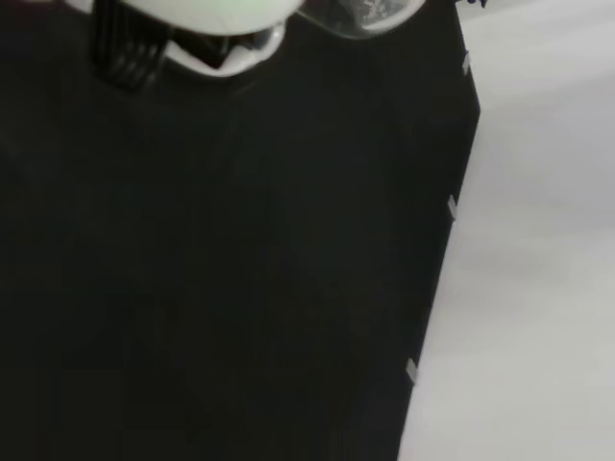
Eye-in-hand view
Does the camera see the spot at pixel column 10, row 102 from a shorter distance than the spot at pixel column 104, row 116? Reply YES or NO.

YES.

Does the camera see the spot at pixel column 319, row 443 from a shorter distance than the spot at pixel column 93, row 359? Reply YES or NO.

NO.

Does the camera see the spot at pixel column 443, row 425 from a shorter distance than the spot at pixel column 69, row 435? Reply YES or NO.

NO.

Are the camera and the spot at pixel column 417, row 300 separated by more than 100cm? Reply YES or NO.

NO.

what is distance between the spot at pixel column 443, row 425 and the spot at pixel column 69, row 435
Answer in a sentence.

The distance of the spot at pixel column 443, row 425 from the spot at pixel column 69, row 435 is about 55.4cm.

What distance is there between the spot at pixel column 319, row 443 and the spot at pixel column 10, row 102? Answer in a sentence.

The distance from the spot at pixel column 319, row 443 to the spot at pixel column 10, row 102 is 43.8cm.

